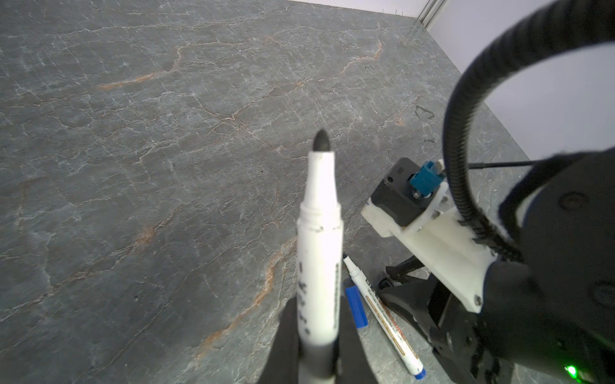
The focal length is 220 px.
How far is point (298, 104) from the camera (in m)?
0.314
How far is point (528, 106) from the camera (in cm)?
51.1
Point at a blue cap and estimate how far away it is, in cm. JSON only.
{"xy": [353, 295], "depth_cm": 20.6}
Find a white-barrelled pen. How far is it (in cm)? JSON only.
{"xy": [319, 223], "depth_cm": 5.9}
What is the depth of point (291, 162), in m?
0.268
